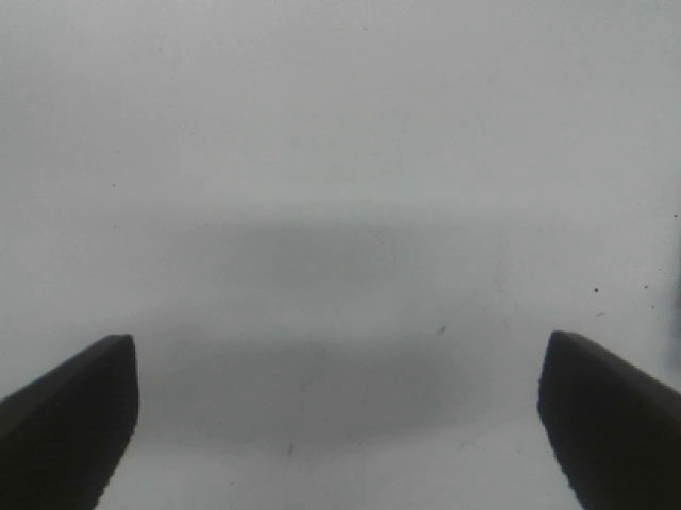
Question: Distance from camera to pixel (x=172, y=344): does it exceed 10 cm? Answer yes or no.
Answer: Yes.

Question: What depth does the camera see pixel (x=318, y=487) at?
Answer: About 23.1 cm from the camera.

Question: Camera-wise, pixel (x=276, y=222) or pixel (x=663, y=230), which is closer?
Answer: It's pixel (x=276, y=222).

